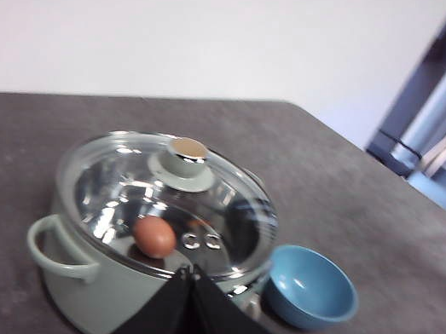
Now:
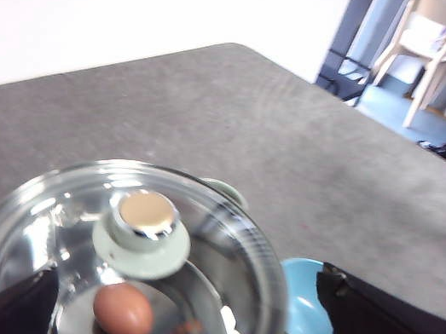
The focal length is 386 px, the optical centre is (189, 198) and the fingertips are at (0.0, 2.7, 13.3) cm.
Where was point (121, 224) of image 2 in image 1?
[170, 151]
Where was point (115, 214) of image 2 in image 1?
[167, 146]
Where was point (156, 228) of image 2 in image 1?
[192, 157]
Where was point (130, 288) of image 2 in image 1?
[161, 220]
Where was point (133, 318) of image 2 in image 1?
[161, 239]
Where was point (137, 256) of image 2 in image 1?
[175, 176]
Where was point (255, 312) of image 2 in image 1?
[253, 247]
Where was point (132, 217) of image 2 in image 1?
[178, 149]
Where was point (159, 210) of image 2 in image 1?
[197, 150]
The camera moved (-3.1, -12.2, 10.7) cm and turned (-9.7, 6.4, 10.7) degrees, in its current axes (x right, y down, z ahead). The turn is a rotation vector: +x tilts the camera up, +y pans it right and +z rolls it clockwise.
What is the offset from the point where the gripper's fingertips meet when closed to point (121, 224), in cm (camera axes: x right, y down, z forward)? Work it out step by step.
Same point in image 1: (170, 151)
Lens distortion: small
Corrected for the turn = (170, 151) rotated by (9.7, -6.4, -10.7) degrees = (110, 91)
Parallax in y = 91 - 224 = -133 px
Pixels from centre = 91 - 198 = -107 px
Depth = (focal length · move down - pixels from centre · move ahead) / parallax = (386 · (-12.2) - (-107) · 10.7) / (-133) = (-4709.2 - (-1144.9)) / (-133) = -3564.3 / (-133) = 26.8 cm
Right of the camera = (x - centre x) · depth / focal length = (121 - 189) · 26.8 / 386 = -4.7 cm
Down from the camera = (y - centre y) · depth / focal length = (224 - 198) · 26.8 / 386 = 1.8 cm
From the fingertips = (right, down, depth) - fingertips = (-4.7, 1.8, 26.8) - (0.0, 2.7, 13.3) = (-4.7, -0.9, 13.5) cm
Between the fingers? no
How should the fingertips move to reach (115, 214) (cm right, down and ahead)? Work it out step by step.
Same point in image 1: (167, 146)
Lens distortion: small
Corrected for the turn = (167, 146) rotated by (9.7, -6.4, -10.7) degrees = (106, 86)
Parallax in y = 86 - 214 = -128 px
Pixels from centre = 86 - 198 = -112 px
Depth = (focal length · move down - pixels from centre · move ahead) / parallax = (386 · (-12.2) - (-112) · 10.7) / (-128) = (-4709.2 - (-1198.4)) / (-128) = -3510.8 / (-128) = 27.4 cm
Right of the camera = (x - centre x) · depth / focal length = (115 - 189) · 27.4 / 386 = -5.3 cm
Down from the camera = (y - centre y) · depth / focal length = (214 - 198) · 27.4 / 386 = 1.1 cm
From the fingertips = (right, down, depth) - fingertips = (-5.3, 1.1, 27.4) - (0.0, 2.7, 13.3) = (-5.3, -1.6, 14.1) cm
Between the fingers? no
